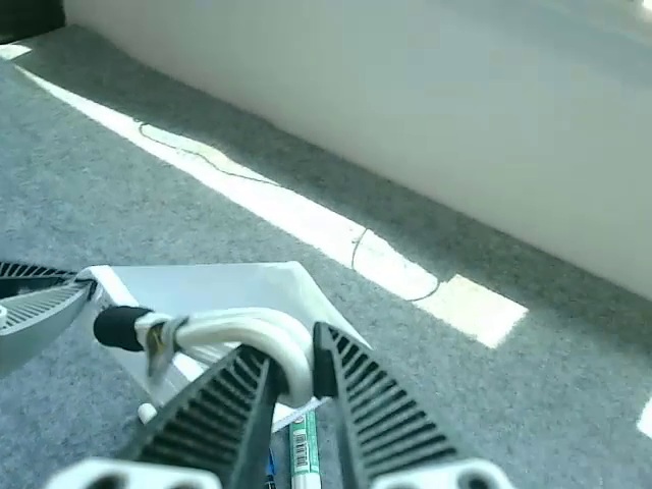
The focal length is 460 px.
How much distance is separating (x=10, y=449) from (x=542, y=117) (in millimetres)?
528

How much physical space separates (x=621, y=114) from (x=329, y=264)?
0.313 metres

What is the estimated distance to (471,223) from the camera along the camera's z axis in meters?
0.567

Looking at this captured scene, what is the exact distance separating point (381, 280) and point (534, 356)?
160 millimetres

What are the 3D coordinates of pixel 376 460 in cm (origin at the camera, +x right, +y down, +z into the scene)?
(0.7, 3.7, 8.0)

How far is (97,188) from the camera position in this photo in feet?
1.626

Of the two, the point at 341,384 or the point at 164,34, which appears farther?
the point at 164,34

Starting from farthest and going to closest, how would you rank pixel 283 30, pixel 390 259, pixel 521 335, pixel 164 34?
pixel 164 34 → pixel 283 30 → pixel 390 259 → pixel 521 335

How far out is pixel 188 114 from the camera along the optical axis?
63.7 cm

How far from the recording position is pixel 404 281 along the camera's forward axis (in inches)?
18.75

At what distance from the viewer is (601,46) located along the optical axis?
16.14 inches

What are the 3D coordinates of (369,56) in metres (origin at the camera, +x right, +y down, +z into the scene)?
(0.036, -0.213, 0.521)

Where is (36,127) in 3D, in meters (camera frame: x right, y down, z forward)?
(-0.364, -0.141, 0.554)

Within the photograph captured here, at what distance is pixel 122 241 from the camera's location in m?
0.448

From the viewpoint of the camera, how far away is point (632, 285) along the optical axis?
1.709 ft

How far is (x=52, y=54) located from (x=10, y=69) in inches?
2.84

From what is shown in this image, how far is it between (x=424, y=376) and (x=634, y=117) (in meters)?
0.310

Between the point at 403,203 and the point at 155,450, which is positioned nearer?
the point at 155,450

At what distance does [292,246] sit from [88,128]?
0.311 metres

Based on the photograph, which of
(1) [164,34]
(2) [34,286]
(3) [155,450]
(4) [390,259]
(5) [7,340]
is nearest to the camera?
(3) [155,450]

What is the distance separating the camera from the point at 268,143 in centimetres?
61.9

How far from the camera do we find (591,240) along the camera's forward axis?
51.5 cm
